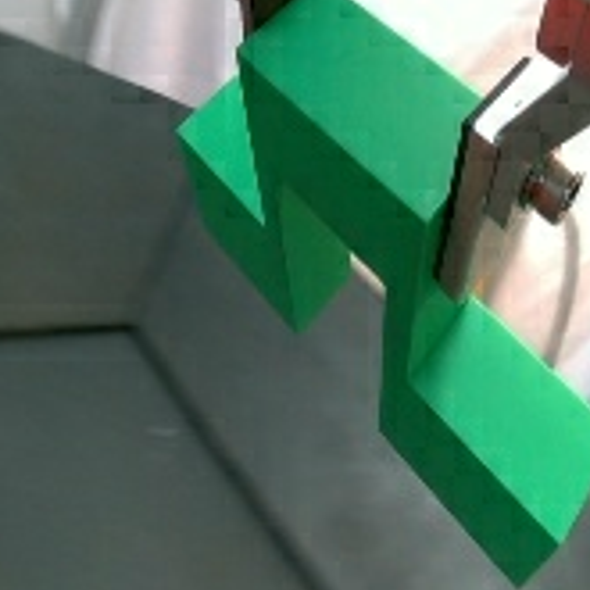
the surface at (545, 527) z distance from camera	13.1 centimetres.
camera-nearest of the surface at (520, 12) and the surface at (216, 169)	The surface at (216, 169).
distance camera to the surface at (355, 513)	48.6 centimetres.
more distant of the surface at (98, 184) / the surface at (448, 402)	The surface at (98, 184).
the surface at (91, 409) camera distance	48.7 centimetres.
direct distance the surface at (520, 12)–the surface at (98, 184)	45.0 centimetres.
